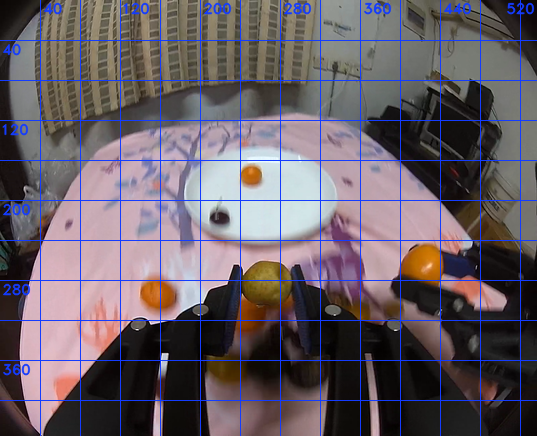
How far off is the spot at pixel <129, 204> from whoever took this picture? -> approx. 331 millimeters
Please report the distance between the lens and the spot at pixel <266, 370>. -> approx. 159 millimeters
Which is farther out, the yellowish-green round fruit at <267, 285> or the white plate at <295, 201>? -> the white plate
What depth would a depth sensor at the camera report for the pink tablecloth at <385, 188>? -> approx. 400 millimeters
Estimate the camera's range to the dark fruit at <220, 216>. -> approx. 288 millimeters
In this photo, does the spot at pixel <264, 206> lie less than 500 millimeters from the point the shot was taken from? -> yes
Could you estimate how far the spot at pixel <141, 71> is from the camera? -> approx. 581 millimeters
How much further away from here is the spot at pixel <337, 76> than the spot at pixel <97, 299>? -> approx. 730 millimeters
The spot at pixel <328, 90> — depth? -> approx. 982 millimeters
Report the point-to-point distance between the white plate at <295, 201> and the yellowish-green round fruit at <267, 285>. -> approx. 267 millimeters
